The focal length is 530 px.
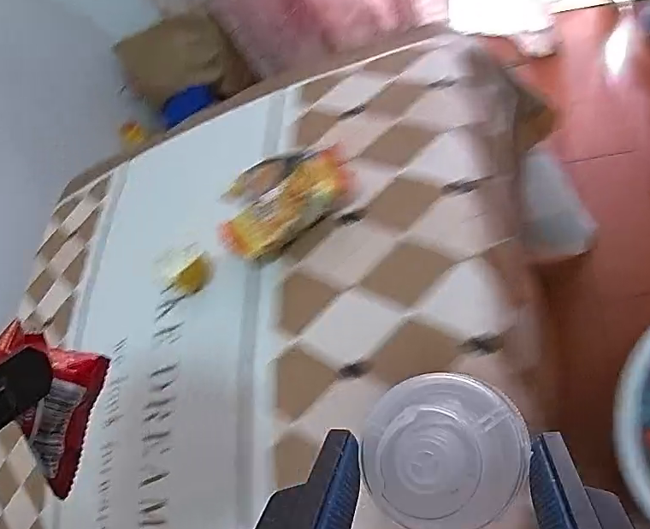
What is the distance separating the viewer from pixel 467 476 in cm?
11.9

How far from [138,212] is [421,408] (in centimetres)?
48.3

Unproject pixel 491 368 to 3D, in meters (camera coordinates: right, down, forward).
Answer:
(0.094, 0.059, 0.288)

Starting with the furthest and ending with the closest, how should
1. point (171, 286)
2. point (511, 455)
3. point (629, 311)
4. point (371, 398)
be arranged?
point (629, 311) → point (171, 286) → point (371, 398) → point (511, 455)

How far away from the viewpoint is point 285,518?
86mm

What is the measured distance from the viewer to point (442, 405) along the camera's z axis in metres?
0.12

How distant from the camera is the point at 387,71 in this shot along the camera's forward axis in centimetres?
47.0

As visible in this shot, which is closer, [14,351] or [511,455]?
[511,455]

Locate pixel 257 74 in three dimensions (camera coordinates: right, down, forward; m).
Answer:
(-0.178, -0.453, 1.217)

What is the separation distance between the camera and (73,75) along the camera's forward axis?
1.07 m

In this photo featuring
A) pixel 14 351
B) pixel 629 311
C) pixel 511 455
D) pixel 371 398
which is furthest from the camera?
pixel 629 311

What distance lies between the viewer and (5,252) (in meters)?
0.87

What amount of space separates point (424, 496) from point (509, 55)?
1118mm

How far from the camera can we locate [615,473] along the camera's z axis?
565mm

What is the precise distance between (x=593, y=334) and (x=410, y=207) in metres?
0.46

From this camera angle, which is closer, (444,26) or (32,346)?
(32,346)

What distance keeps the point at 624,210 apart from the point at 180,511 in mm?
754

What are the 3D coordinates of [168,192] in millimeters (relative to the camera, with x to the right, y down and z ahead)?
(-164, -75, 534)

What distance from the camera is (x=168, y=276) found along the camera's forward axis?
42.3 cm

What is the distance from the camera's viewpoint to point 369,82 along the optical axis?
1.556 ft

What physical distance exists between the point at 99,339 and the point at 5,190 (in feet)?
2.02

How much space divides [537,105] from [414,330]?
373mm
